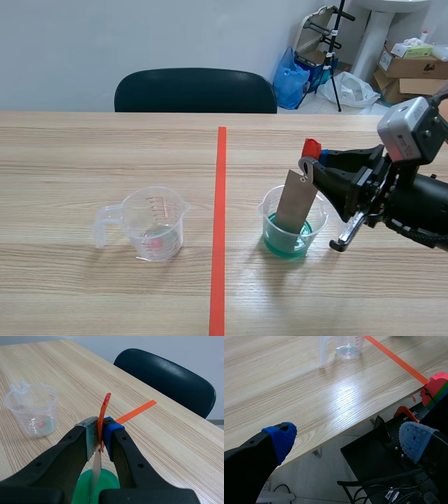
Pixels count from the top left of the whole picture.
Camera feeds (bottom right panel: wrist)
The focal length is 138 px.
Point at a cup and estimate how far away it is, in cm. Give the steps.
Pixel: (348, 346)
Endpoints: (335, 347), (361, 347)
Size in the image = 361 - 335 = 26 px
Physical size ≈ 7.1 cm
Distance from the camera = focal length × physical size / size in the image = 138 × 7.1 / 26 = 37.7 cm
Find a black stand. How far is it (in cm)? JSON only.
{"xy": [382, 458], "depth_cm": 47.1}
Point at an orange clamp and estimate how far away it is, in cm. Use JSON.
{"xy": [406, 412], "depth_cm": 52.7}
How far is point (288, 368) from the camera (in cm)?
38.4
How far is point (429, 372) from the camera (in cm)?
34.8
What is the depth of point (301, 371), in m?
0.375
